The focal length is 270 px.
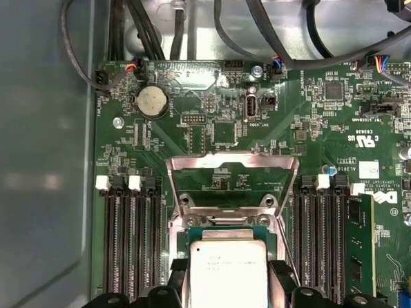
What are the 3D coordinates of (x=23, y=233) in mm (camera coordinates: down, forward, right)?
(36, 123, -82)

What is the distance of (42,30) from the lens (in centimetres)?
13.4

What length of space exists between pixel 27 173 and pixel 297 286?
130 millimetres

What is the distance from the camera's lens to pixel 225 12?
20.5 cm

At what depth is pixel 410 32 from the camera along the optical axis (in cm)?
16.7

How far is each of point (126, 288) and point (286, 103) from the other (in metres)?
0.163

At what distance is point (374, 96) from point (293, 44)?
0.220ft

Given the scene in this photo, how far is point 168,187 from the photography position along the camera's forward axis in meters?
0.184

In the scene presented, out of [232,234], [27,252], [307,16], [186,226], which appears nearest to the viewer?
[27,252]

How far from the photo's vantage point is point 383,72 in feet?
0.546

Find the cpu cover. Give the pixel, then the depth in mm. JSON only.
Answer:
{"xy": [230, 165], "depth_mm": 182}

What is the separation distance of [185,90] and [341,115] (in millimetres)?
107

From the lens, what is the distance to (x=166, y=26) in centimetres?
20.9

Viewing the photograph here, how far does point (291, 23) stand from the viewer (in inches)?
7.92

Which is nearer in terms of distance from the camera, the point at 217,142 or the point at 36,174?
the point at 36,174

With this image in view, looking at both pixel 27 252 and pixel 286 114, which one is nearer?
pixel 27 252

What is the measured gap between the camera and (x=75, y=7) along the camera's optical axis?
163 millimetres

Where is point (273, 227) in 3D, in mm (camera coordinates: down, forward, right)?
(47, 175, 44)
